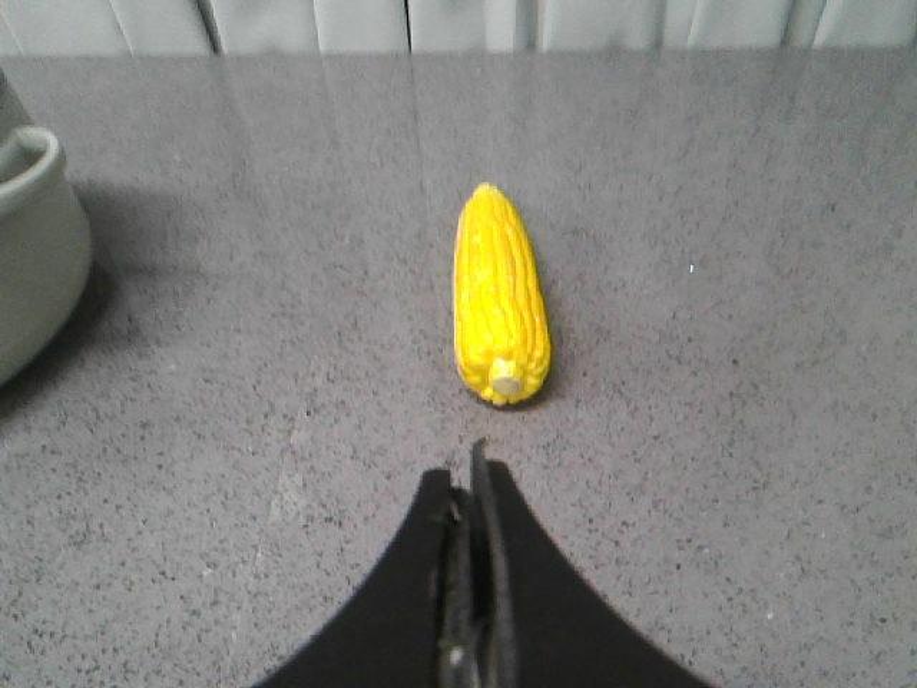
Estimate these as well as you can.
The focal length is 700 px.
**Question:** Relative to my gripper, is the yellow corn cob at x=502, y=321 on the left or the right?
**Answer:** Right.

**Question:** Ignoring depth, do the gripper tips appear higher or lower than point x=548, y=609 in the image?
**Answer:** Higher.

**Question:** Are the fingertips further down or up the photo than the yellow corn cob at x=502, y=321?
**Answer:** Down.

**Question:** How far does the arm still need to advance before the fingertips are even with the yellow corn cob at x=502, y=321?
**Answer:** ~0.238 m.

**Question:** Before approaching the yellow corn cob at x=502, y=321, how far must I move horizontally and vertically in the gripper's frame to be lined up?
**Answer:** Right 0.020 m, then down 0.052 m.

